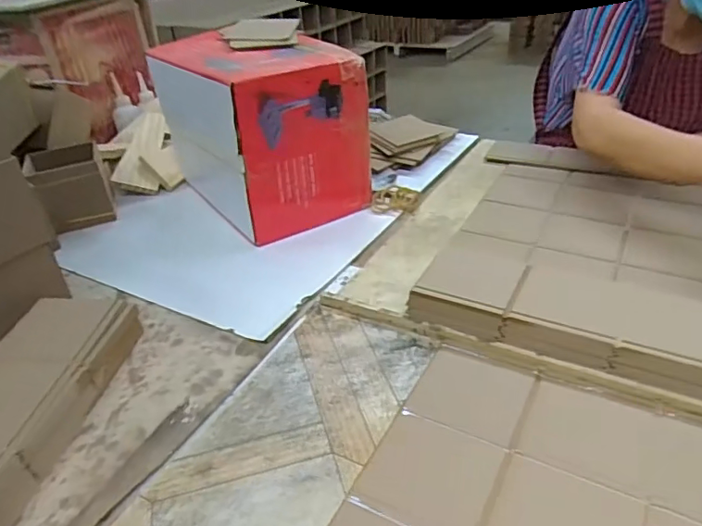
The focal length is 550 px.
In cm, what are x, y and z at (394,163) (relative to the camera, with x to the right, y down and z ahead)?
(7.9, -18.0, 100.0)

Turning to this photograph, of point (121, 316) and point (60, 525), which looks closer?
point (60, 525)

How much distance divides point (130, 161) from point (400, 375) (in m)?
0.71

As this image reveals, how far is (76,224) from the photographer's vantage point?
0.92 meters

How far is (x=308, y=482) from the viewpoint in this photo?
0.49 metres

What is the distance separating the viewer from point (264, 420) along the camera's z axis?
55.3 cm

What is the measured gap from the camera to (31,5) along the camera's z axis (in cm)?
99.8

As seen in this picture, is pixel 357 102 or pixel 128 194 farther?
pixel 128 194

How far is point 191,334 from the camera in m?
0.68

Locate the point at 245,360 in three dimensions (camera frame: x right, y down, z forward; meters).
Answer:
(-0.121, 0.113, 0.638)

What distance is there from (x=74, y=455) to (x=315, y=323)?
0.29 m

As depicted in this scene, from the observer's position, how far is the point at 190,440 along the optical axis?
53.9 centimetres

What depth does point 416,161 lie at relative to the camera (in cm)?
101.6

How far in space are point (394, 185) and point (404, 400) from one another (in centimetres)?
47.8

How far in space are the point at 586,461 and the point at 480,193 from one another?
53.6cm

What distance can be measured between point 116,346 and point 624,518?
0.54m

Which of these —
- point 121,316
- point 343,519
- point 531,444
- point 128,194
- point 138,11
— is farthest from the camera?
point 138,11

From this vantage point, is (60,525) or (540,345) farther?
(540,345)

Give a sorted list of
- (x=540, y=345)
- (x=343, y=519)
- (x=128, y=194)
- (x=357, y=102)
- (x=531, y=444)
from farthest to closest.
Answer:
(x=128, y=194) → (x=357, y=102) → (x=540, y=345) → (x=531, y=444) → (x=343, y=519)

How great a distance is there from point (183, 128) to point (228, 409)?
548mm

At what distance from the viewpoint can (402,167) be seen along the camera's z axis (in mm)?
1007

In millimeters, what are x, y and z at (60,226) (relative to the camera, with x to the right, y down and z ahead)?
(-473, -60, 902)

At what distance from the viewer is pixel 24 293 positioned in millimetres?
675
